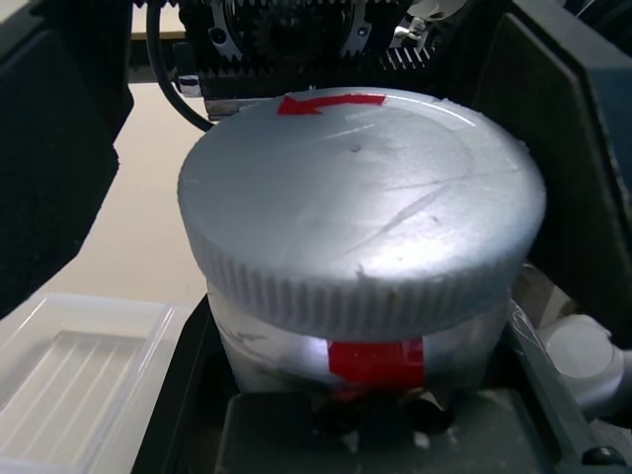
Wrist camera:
What's the camera's distance to pixel column 402, row 102?
Answer: 7.6 centimetres
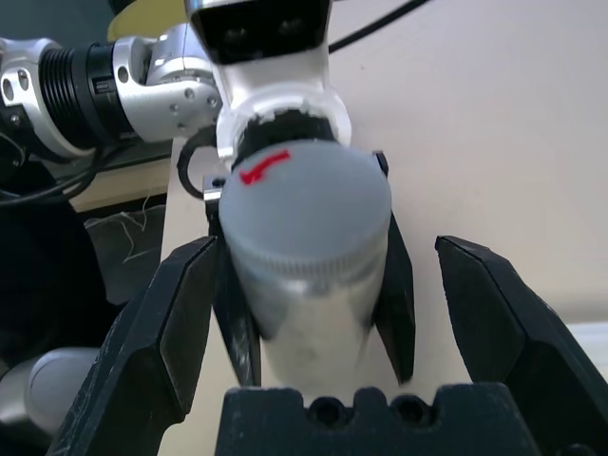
What's the camera's distance to pixel column 295, row 238?
Answer: 10.5 centimetres
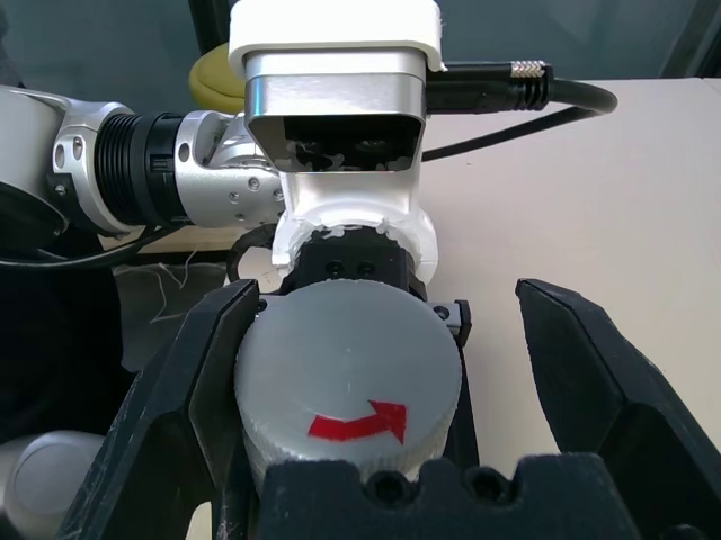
What's the camera's distance to the cap at column 344, row 384?
Answer: 9.5 centimetres
